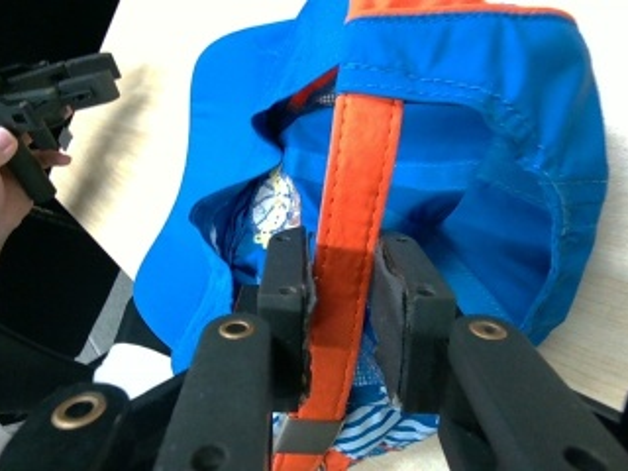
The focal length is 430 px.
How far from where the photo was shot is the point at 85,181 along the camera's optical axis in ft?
1.430

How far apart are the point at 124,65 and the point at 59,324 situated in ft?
3.825

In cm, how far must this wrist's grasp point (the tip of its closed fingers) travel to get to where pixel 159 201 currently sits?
23.5

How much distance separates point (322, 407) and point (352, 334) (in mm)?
22

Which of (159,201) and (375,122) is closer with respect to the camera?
(375,122)

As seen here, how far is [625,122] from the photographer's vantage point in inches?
5.08

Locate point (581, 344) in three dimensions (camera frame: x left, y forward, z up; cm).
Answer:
(-7.5, 12.1, -3.1)

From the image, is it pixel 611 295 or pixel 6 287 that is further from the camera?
pixel 6 287

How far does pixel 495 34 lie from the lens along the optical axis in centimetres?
8.1

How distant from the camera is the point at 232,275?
0.209m

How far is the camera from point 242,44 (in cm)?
22.7

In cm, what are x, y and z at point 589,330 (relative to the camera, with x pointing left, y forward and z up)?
(-7.7, 12.2, -2.7)

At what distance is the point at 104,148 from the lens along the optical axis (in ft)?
1.386

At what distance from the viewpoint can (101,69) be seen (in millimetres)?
364

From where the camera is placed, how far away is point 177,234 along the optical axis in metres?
0.257

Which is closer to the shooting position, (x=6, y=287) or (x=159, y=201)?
(x=159, y=201)

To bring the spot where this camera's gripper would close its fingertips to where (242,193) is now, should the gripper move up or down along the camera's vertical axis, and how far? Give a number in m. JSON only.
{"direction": "up", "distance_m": 0.030}

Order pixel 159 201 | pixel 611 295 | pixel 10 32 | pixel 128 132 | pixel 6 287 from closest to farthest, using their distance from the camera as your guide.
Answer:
pixel 611 295 < pixel 159 201 < pixel 128 132 < pixel 10 32 < pixel 6 287

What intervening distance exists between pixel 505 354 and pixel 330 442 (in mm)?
70

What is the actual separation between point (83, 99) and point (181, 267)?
0.195 meters

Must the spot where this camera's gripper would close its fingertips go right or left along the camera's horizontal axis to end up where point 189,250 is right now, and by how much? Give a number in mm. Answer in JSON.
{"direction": "left", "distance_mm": 78}

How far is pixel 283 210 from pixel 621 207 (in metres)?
0.140

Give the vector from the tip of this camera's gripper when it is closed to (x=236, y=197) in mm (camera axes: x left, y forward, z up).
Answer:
(48, 120, 27)

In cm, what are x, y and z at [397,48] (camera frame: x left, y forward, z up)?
(-1.6, 8.0, 3.5)

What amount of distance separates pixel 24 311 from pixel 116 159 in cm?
113.4

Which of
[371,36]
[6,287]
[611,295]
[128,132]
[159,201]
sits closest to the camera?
[371,36]

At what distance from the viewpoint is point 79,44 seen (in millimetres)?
1047
